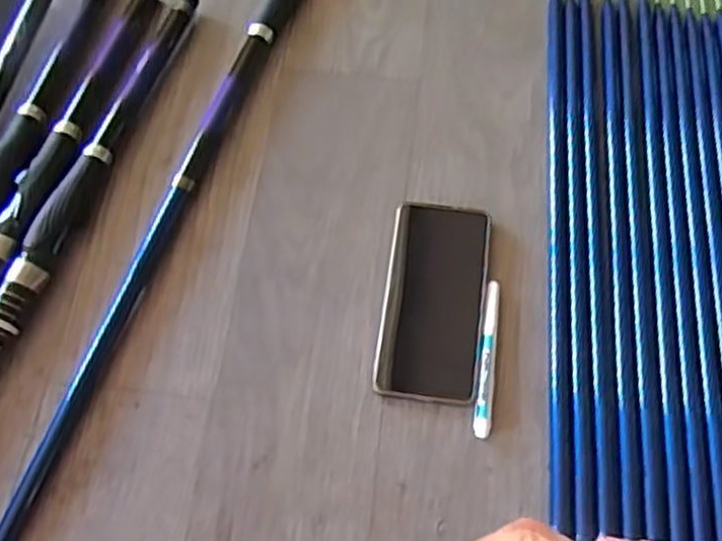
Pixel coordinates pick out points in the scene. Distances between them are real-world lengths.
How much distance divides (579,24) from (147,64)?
395 mm

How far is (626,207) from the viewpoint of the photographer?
633 mm

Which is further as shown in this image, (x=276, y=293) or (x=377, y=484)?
(x=276, y=293)

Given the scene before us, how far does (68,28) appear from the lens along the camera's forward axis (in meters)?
0.713

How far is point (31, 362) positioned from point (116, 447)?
0.310 ft

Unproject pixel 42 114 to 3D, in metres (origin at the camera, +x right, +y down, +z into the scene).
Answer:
(-0.270, -0.132, 0.670)

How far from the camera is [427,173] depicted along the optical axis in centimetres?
66.0

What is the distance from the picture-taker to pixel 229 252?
2.070 feet

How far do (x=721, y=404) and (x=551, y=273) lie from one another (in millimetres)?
155

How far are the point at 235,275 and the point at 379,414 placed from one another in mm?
161

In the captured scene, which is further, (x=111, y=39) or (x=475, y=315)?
(x=111, y=39)

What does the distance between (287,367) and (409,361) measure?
91 mm

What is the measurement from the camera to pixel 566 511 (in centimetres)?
52.6

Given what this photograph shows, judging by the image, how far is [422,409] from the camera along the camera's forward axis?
571 mm

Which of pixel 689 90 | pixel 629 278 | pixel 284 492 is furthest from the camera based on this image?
pixel 689 90

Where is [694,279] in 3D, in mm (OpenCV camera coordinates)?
(259, 7, 602)

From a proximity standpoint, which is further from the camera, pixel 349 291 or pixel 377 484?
pixel 349 291

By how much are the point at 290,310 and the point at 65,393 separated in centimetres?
17.3

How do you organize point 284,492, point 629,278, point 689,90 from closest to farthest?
point 284,492, point 629,278, point 689,90

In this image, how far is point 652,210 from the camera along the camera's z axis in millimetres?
631

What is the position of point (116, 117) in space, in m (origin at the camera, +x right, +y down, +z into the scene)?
(-0.208, -0.131, 0.671)

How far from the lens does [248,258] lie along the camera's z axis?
62.8 centimetres

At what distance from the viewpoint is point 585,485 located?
532mm
